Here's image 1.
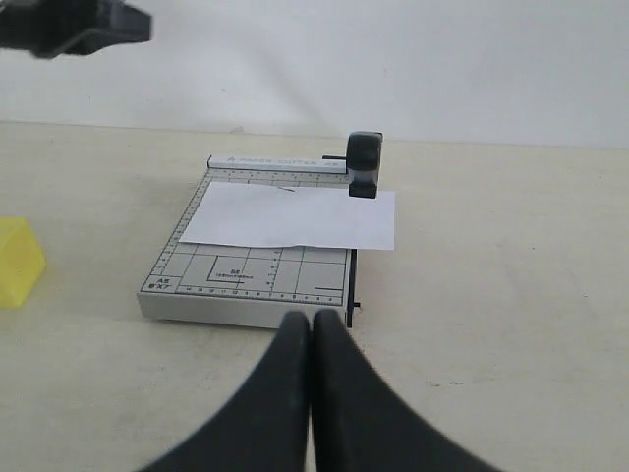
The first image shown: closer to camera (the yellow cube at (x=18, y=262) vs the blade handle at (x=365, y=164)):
The blade handle.
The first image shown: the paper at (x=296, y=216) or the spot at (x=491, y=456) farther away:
The paper at (x=296, y=216).
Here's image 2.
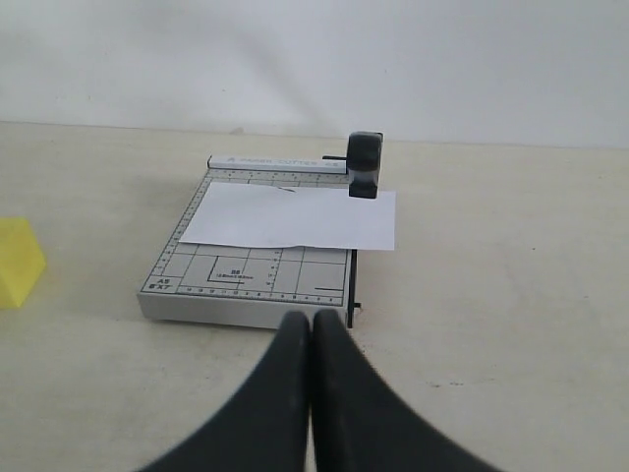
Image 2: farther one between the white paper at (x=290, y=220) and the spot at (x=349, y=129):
The spot at (x=349, y=129).
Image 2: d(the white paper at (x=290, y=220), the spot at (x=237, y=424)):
0.414 m.
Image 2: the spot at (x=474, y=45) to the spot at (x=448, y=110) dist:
0.089 m.
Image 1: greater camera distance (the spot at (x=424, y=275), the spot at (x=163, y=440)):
The spot at (x=424, y=275).
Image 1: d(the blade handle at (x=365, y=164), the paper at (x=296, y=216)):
0.157 m.
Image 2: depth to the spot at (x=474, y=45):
0.589 m.
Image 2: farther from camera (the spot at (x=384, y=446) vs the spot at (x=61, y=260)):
The spot at (x=61, y=260).
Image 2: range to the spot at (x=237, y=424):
0.070 m.
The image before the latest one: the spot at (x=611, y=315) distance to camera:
0.422 m.
